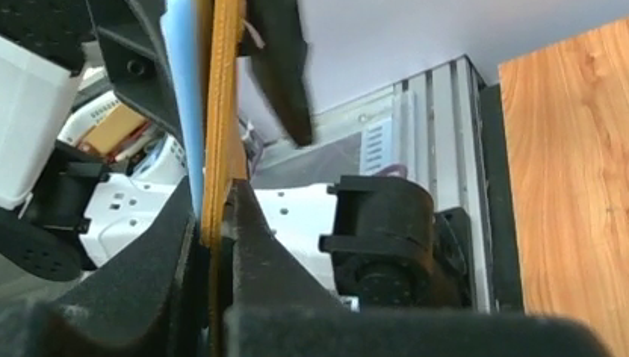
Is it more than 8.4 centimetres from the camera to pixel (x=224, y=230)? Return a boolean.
true

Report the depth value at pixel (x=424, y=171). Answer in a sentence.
Its depth is about 66.7 centimetres.

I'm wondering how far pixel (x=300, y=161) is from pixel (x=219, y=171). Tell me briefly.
Straight line: 68.1 centimetres.

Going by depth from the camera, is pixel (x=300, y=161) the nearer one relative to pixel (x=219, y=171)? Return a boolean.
false

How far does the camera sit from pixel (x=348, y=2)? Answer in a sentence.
I'd say 69.3 centimetres.

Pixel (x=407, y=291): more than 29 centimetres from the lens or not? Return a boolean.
true

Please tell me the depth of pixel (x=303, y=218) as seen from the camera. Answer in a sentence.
The camera is 46.7 centimetres from pixel (x=303, y=218).

